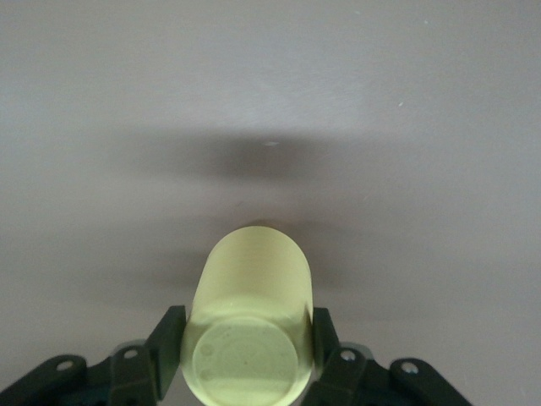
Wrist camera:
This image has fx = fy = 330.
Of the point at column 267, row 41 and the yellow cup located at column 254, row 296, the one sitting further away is the point at column 267, row 41.
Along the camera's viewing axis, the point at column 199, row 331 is 5 inches out.
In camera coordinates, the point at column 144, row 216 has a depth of 10 inches.
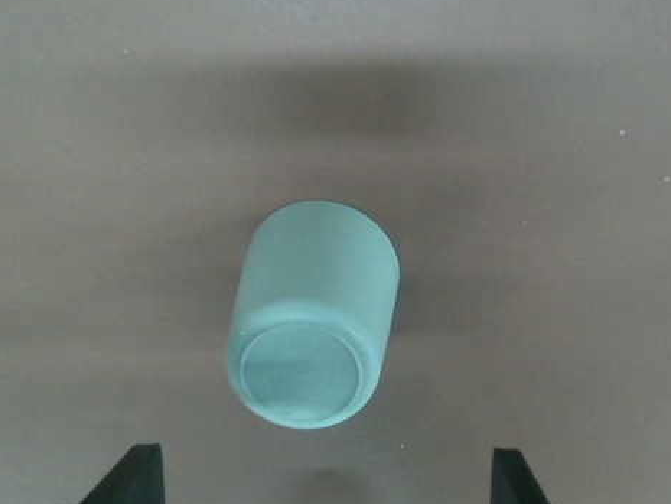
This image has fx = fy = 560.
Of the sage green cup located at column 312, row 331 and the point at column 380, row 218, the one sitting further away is the point at column 380, row 218.
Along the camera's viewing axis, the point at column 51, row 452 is 13 inches out.
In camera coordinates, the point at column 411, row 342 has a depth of 11 inches.
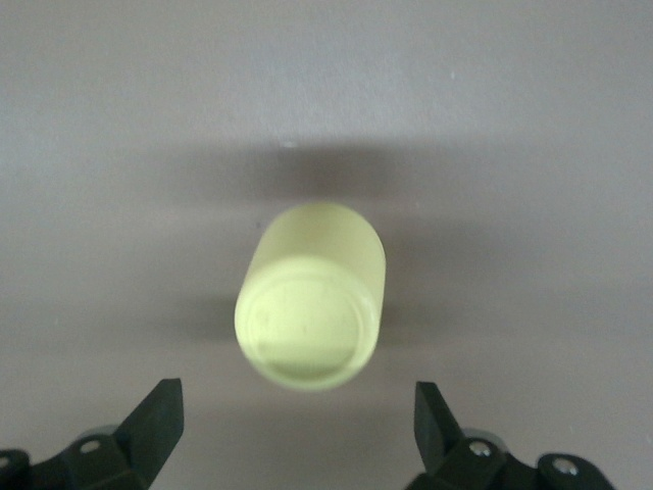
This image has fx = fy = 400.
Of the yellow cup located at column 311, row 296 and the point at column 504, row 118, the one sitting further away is the point at column 504, row 118.
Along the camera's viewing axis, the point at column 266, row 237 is 8 inches out.
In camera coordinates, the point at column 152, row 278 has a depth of 9 inches.
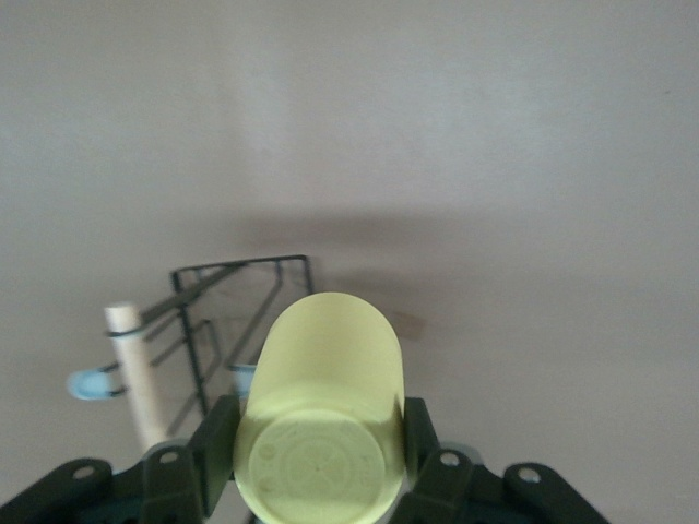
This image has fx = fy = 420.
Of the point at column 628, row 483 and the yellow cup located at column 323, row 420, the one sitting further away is the point at column 628, row 483.
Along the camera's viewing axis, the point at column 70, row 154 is 15 inches out.
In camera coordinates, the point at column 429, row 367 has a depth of 16 inches.
